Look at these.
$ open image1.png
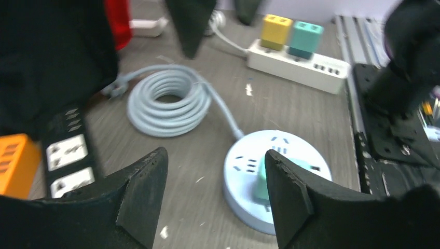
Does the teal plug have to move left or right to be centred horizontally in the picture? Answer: left
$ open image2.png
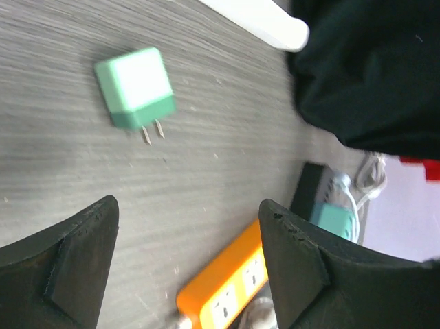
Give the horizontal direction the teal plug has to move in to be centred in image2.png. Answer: right
